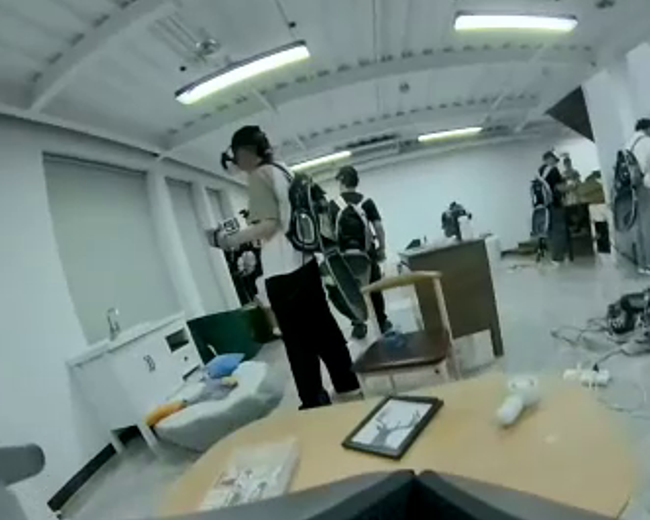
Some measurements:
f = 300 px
Point (281, 381) and point (588, 407): which of them is farther from the lens?
(1) point (588, 407)
(2) point (281, 381)
Answer: (2)
Point (564, 320) and point (541, 426): which of them is farther from the lens?
(1) point (541, 426)
(2) point (564, 320)
Answer: (2)
Point (409, 207) and point (264, 330): which of them is farther from the lens?
(1) point (409, 207)
(2) point (264, 330)
Answer: (1)
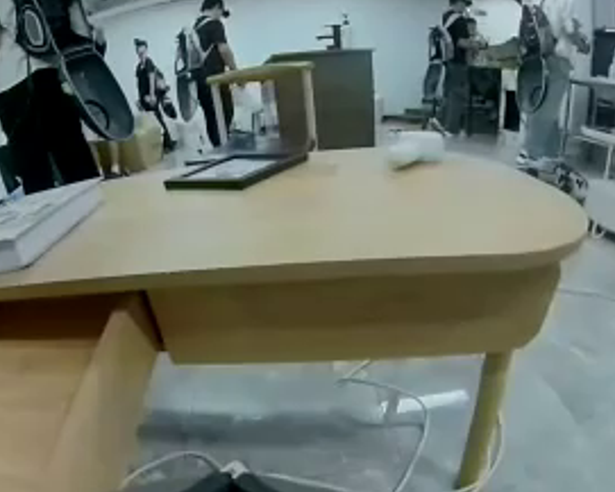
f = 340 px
Point (178, 191) and point (26, 443): which of them is farther from the lens?
(1) point (26, 443)
(2) point (178, 191)
Answer: (2)
Point (316, 386) and point (37, 257): which of them is farther from the lens?
(1) point (316, 386)
(2) point (37, 257)
Answer: (1)
Point (32, 320) and point (171, 445): which of them is farther from the lens?
(1) point (32, 320)
(2) point (171, 445)
Answer: (2)
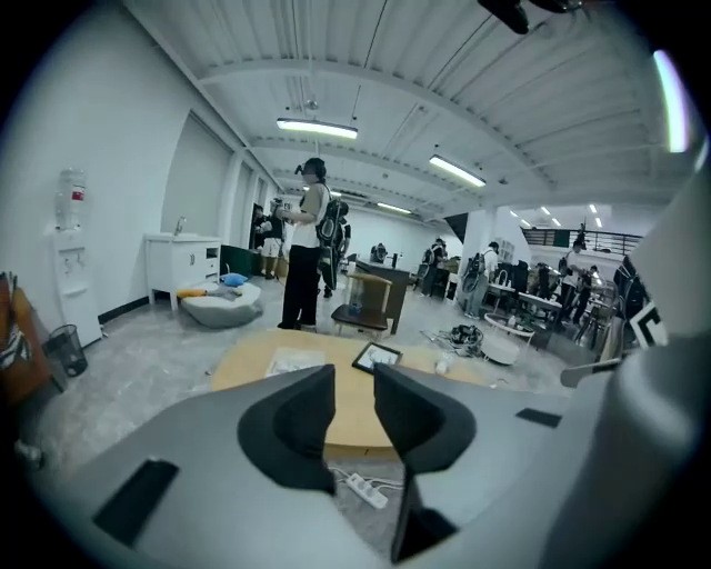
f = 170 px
Point (232, 229) and point (353, 129): which of them is farther from the lens?
(1) point (353, 129)
(2) point (232, 229)
Answer: (2)
Point (274, 330) and point (491, 355): which of them is farther from the lens?
(1) point (274, 330)
(2) point (491, 355)
Answer: (2)
Point (320, 308) and point (223, 330): which of them is farther from the lens?
(1) point (320, 308)
(2) point (223, 330)
Answer: (1)
